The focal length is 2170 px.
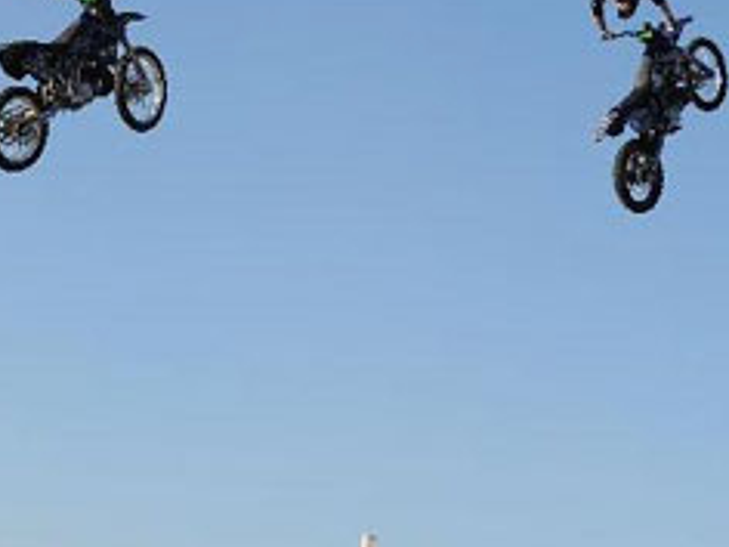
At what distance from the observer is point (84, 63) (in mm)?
20140

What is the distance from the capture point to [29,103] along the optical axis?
19.6 meters

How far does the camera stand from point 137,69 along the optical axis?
20.8 metres

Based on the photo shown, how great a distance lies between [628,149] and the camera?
70.2 feet

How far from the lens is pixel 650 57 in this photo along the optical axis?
2119 cm

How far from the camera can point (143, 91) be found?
20.9 metres
